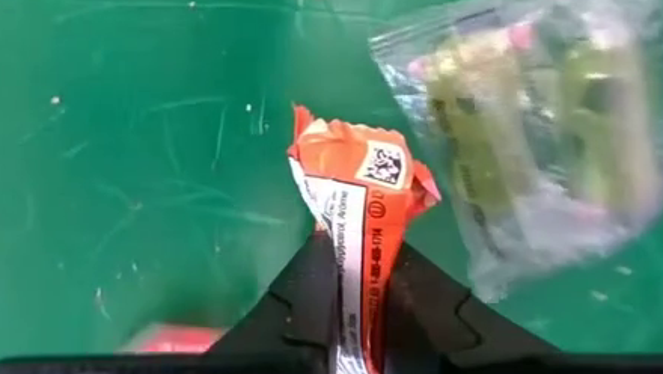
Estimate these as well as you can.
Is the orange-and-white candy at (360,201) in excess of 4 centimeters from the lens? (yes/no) yes
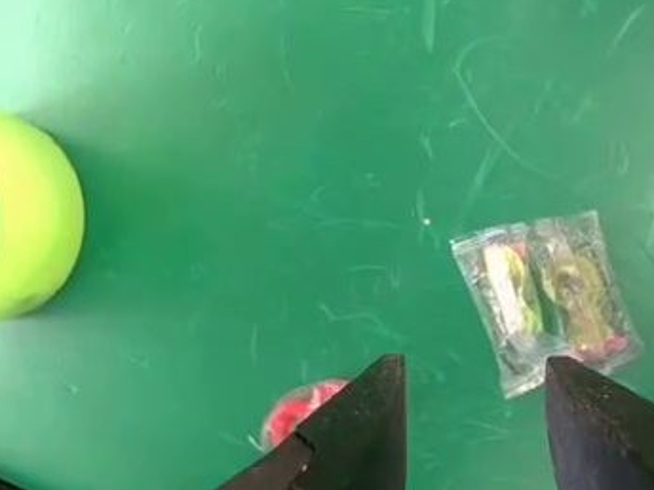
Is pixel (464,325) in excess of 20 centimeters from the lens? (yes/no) yes
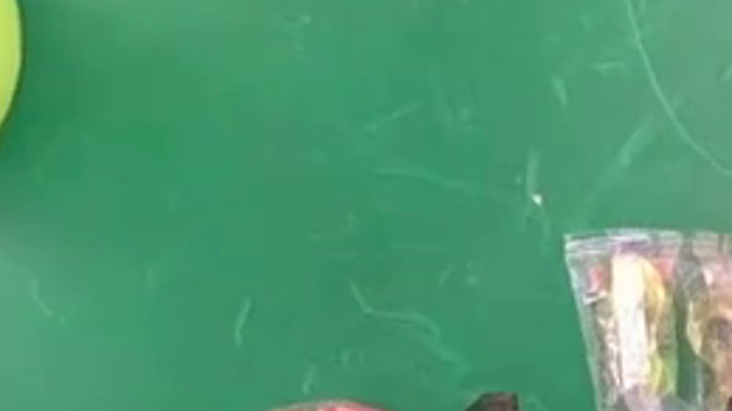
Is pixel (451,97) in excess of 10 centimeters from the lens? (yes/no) yes
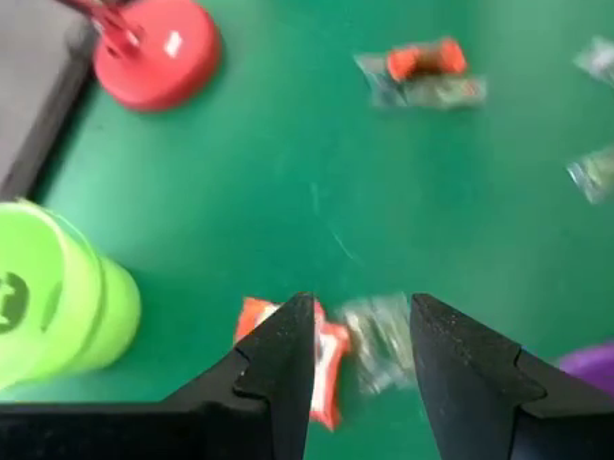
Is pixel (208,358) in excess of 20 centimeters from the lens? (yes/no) yes
